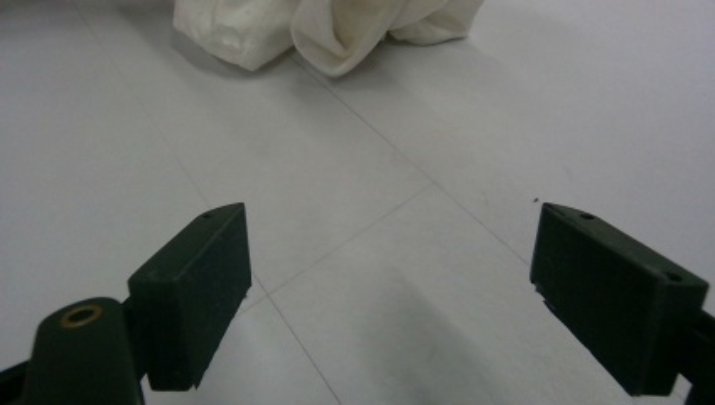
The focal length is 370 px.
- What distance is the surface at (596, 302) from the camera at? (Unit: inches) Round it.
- 3 in
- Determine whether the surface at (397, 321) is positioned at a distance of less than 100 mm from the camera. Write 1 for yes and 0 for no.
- 0
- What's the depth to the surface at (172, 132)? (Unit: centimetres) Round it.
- 20 cm
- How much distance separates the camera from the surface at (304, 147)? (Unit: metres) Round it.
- 0.19 m
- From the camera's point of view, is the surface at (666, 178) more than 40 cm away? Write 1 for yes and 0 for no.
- 0
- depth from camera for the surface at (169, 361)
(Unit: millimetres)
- 66 mm
